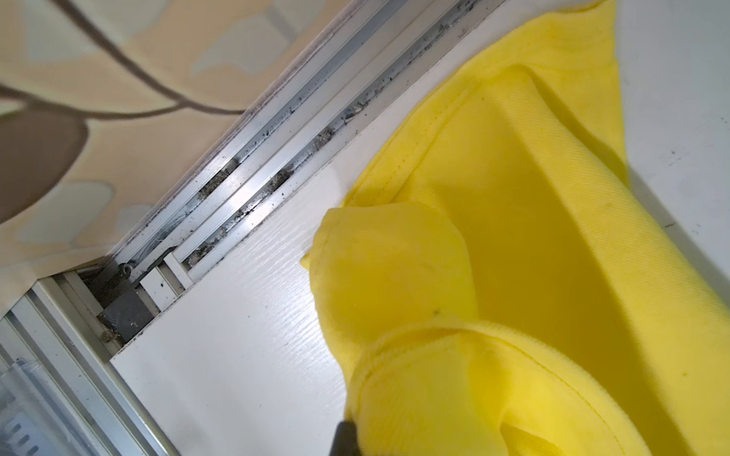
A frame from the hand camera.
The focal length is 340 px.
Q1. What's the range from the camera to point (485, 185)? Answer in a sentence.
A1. Point (485, 185) has a depth from the camera of 0.193 meters.

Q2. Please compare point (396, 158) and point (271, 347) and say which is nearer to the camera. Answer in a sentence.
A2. Of point (396, 158) and point (271, 347), the one in front from the camera's view is point (396, 158).

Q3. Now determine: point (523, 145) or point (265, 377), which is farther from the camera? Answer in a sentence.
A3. Checking point (523, 145) against point (265, 377), the farther from the camera turns out to be point (265, 377).

